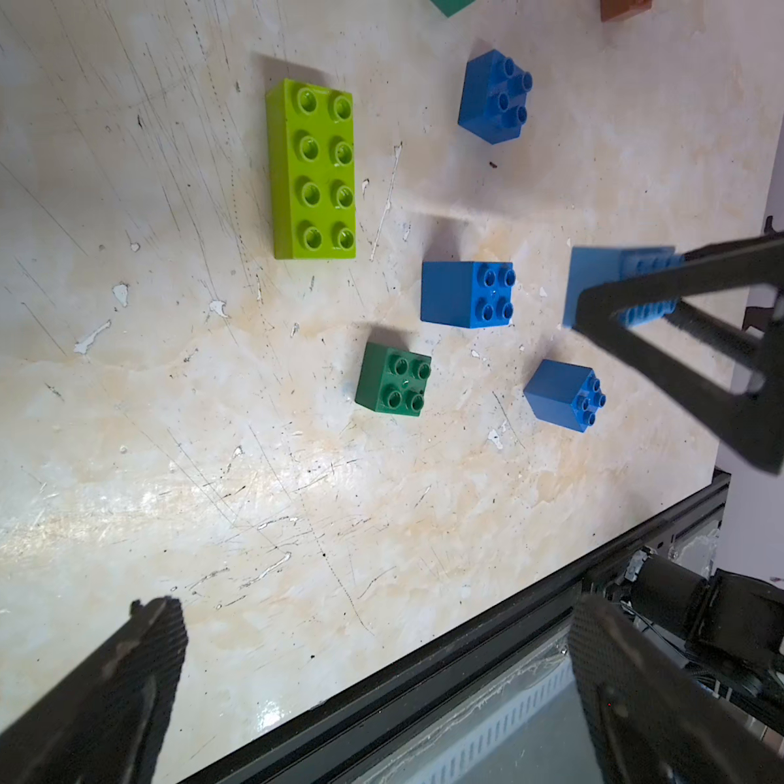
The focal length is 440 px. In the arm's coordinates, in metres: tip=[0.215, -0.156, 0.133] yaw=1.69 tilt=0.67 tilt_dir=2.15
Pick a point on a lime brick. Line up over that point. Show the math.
Lime brick: pixel (308, 112)
Spot straight below the gripper: (209, 454)
Offset right in the picture ≈ 0.039 m
Offset up in the picture ≈ 0.129 m
Picture right, in the arm's axes = (cos(yaw), sin(yaw)) = (cos(1.69), sin(1.69)) = (-0.119, 0.993)
Picture up, in the arm's axes = (-sin(yaw), cos(yaw)) = (-0.993, -0.119)
Move = offset right · picture right + offset up · picture up = 0.039 · (-0.119, 0.993) + 0.129 · (-0.993, -0.119) = (-0.133, 0.023) m
Goal = tip + move = (0.215, -0.156) + (-0.133, 0.023) = (0.082, -0.133) m
Distance to move = √((-0.133)² + 0.023²) = 0.135 m
Lined up already (within 0.02 m)? 0.135 ≥ 0.02, so no
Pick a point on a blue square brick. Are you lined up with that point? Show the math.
Blue square brick: pixel (564, 393)
Spot straight below the gripper: (209, 454)
Offset right in the picture ≈ 0.231 m
Offset up in the picture ≈ 0.000 m
Picture right, in the arm's axes = (cos(yaw), sin(yaw)) = (cos(1.69), sin(1.69)) = (-0.119, 0.993)
Picture up, in the arm's axes = (-sin(yaw), cos(yaw)) = (-0.993, -0.119)
Move = offset right · picture right + offset up · picture up = 0.231 · (-0.119, 0.993) + 0.000 · (-0.993, -0.119) = (-0.027, 0.229) m
Goal = tip + move = (0.215, -0.156) + (-0.027, 0.229) = (0.188, 0.073) m
Distance to move = √((-0.027)² + 0.229²) = 0.231 m
Lined up (within 0.02 m)? 0.231 ≥ 0.02, so no
